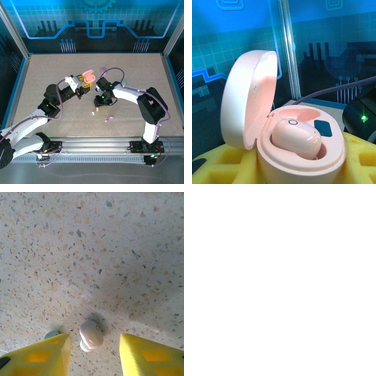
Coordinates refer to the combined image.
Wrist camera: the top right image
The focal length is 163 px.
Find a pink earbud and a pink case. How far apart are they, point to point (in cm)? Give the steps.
Pink earbud: pixel (295, 138), depth ≈ 6.8 cm
Pink case: pixel (303, 169), depth ≈ 6.1 cm
Offset in the image plane ≈ 1.0 cm
Depth offset = 6.8 − 6.1 = 0.7 cm
Straight-line distance = √(offset in the image plane² + depth offset²) = √(1.0² + 0.7²) = 1.2 cm
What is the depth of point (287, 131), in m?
0.07
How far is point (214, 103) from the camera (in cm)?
59.0
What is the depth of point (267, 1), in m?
0.74
